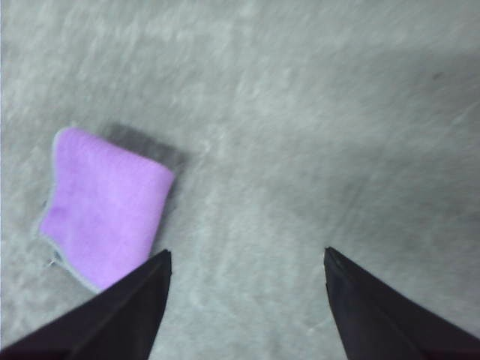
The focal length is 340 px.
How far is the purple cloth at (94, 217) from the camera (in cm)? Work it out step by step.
True size ≈ 10.7 cm
Endpoints: (76, 274), (118, 147)
Apparent size = √((118 - 76)² + (274 - 147)²) = 134 px
Depth = focal length · true size / apparent size = 340 · 10.7 / 134 = 27.1 cm
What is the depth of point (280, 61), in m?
0.278
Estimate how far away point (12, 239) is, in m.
0.366
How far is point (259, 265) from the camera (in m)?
0.245
